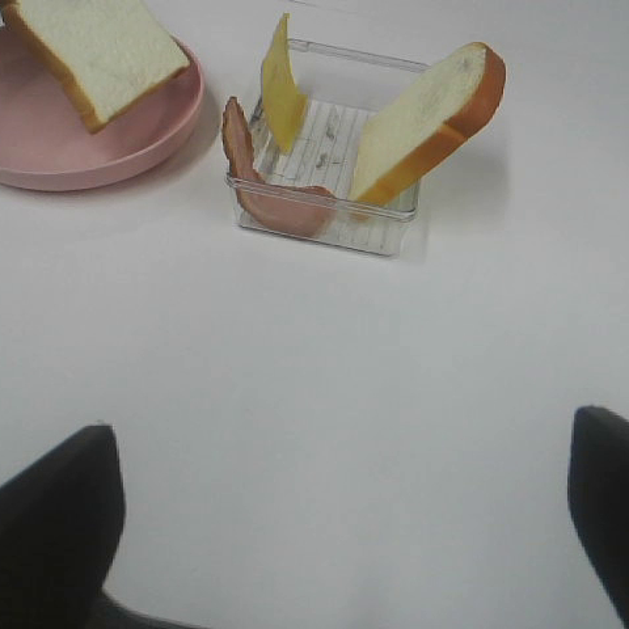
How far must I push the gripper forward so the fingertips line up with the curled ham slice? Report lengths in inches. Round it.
14 inches

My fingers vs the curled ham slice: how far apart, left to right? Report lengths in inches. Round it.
left by 1 inch

